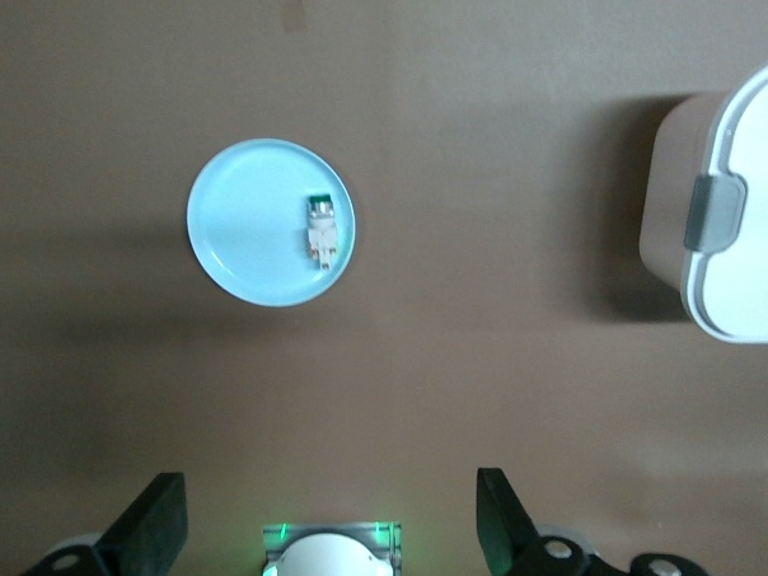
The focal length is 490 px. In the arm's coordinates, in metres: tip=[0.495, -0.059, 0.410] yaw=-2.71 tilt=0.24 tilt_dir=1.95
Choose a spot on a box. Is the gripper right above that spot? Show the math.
Box: pixel (724, 214)
Where the gripper would land: (360, 229)
Error right in the picture: about 0.302 m
Error up in the picture: about 0.039 m
Picture right, in the arm's axes = (cos(yaw), sin(yaw)) = (cos(-2.71), sin(-2.71)) = (-0.908, -0.418)
Picture up, in the arm's axes = (-sin(yaw), cos(yaw)) = (0.418, -0.908)
Move = error right * picture right + error up * picture up = 0.302 * (-0.908, -0.418) + 0.039 * (0.418, -0.908) = (-0.258, -0.162) m
Goal = tip + move = (0.495, -0.059) + (-0.258, -0.162) = (0.237, -0.221) m
Distance to move = sqrt((-0.258)^2 + (-0.162)^2) = 0.305 m
Lined up (within 0.02 m)? 0.305 >= 0.02, so no
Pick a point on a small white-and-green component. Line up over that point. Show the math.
Small white-and-green component: pixel (321, 226)
Where the gripper would land: (360, 229)
Error right in the picture: about -0.041 m
Error up in the picture: about 0.010 m
Picture right, in the arm's axes = (cos(yaw), sin(yaw)) = (cos(-2.71), sin(-2.71)) = (-0.908, -0.418)
Picture up, in the arm's axes = (-sin(yaw), cos(yaw)) = (0.418, -0.908)
Move = error right * picture right + error up * picture up = -0.041 * (-0.908, -0.418) + 0.010 * (0.418, -0.908) = (0.041, 0.008) m
Goal = tip + move = (0.495, -0.059) + (0.041, 0.008) = (0.536, -0.051) m
Distance to move = sqrt(0.041^2 + 0.008^2) = 0.042 m
Lined up before the move (within 0.02 m)? 0.042 >= 0.02, so no
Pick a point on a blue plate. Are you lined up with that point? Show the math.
Blue plate: pixel (247, 258)
Where the gripper would land: (360, 229)
Error right in the picture: about -0.131 m
Error up in the picture: about -0.030 m
Picture right, in the arm's axes = (cos(yaw), sin(yaw)) = (cos(-2.71), sin(-2.71)) = (-0.908, -0.418)
Picture up, in the arm's axes = (-sin(yaw), cos(yaw)) = (0.418, -0.908)
Move = error right * picture right + error up * picture up = -0.131 * (-0.908, -0.418) + (-0.030) * (0.418, -0.908) = (0.106, 0.082) m
Goal = tip + move = (0.495, -0.059) + (0.106, 0.082) = (0.601, 0.023) m
Distance to move = sqrt(0.106^2 + 0.082^2) = 0.134 m
Lined up (within 0.02 m)? 0.134 >= 0.02, so no
